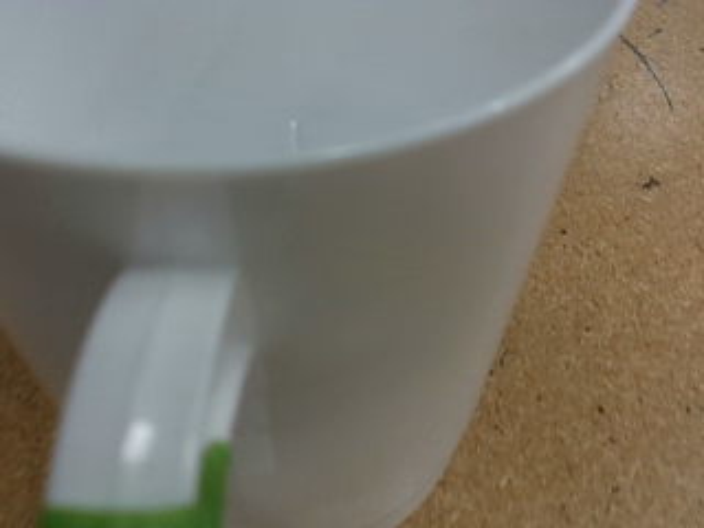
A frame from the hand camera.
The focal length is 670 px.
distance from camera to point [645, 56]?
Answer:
I'd estimate 0.335 m.
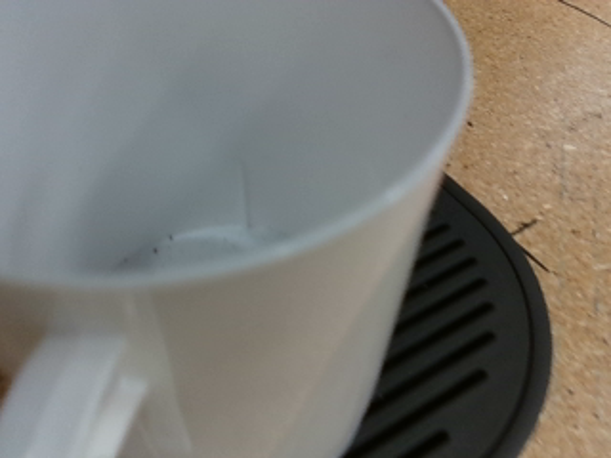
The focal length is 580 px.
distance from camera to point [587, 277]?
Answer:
I'd estimate 0.188 m.
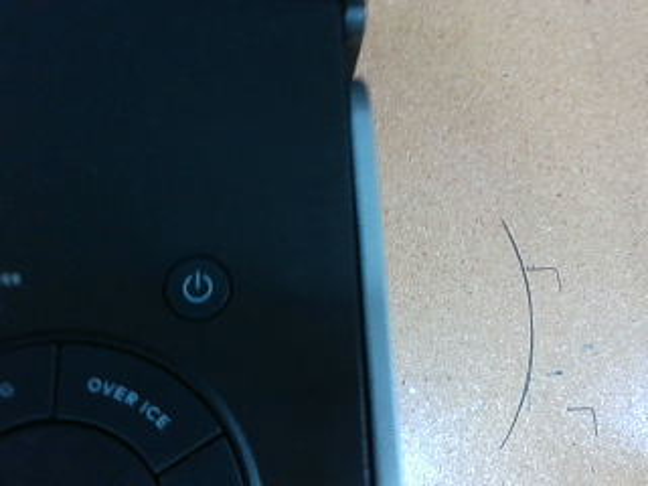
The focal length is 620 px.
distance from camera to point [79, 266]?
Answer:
I'd estimate 0.114 m.
